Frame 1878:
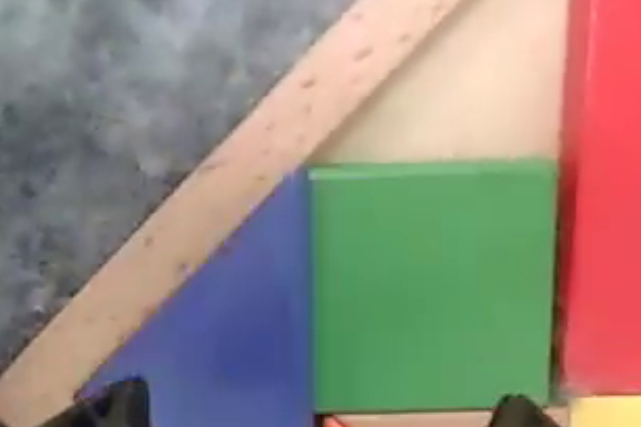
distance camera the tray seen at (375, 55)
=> Maybe 13.2cm.
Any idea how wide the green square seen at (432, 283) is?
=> Best guess: 3.4cm.
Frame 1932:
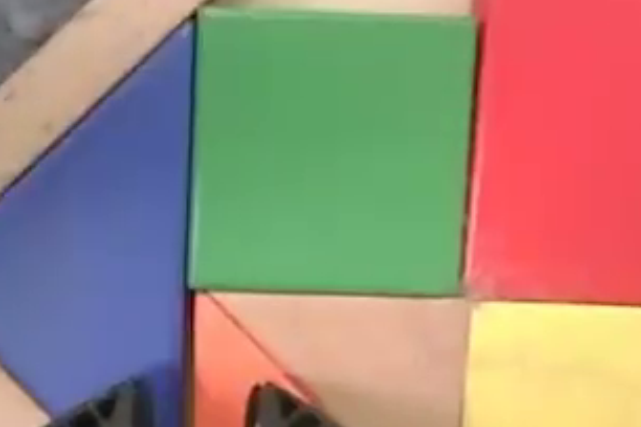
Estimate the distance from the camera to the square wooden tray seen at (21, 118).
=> 12.3cm, roughly.
